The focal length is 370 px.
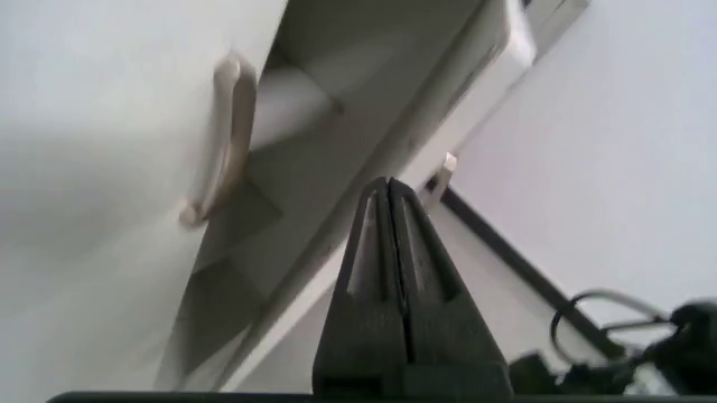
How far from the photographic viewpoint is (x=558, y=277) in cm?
99.3

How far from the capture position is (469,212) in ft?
3.547
